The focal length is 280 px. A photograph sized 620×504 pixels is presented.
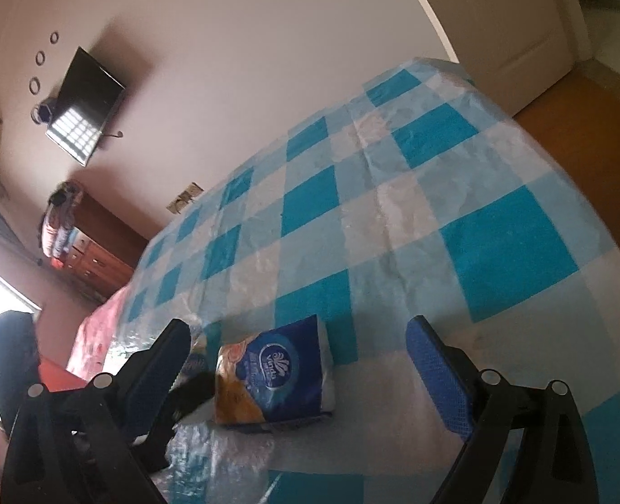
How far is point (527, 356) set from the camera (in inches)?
3.10

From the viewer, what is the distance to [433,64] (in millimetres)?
229

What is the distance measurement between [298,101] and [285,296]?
126.0 cm

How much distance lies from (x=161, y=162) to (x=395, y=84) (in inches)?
63.09

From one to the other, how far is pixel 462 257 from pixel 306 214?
129 millimetres

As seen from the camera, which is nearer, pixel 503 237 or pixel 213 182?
pixel 503 237

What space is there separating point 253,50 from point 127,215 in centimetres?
154.1

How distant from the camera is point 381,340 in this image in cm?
12.6

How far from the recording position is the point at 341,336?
0.462 ft

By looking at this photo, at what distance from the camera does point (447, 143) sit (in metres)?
0.163

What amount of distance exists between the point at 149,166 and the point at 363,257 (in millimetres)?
1748

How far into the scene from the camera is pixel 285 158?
30.3 centimetres

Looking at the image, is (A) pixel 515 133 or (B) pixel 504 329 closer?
(B) pixel 504 329

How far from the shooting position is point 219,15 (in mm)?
837

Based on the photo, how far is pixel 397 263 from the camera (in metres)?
0.144

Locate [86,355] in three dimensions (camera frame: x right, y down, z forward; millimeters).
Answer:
(-998, 476, 887)

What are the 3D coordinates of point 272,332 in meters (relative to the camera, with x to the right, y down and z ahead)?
(-0.020, 0.043, 0.145)

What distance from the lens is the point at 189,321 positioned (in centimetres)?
24.5

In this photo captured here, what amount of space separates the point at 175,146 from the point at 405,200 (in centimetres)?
157.2

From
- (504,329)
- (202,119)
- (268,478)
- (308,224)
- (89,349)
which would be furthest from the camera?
(202,119)

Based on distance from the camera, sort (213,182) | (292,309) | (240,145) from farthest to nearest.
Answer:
(213,182) → (240,145) → (292,309)

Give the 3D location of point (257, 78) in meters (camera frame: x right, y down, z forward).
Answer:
(-0.242, -0.805, 1.103)

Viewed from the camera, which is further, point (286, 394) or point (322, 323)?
point (322, 323)
